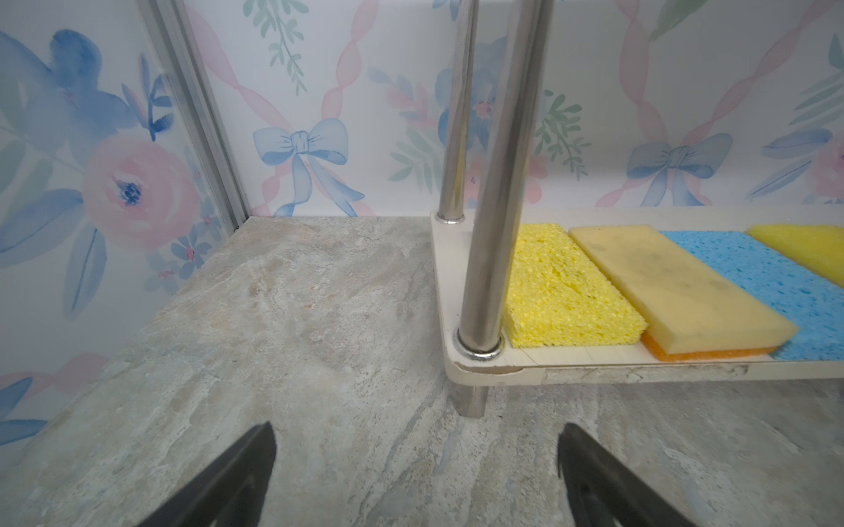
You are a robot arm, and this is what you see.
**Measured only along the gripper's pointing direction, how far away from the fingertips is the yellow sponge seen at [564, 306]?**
8.8 centimeters

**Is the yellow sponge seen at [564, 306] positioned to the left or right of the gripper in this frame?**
Right

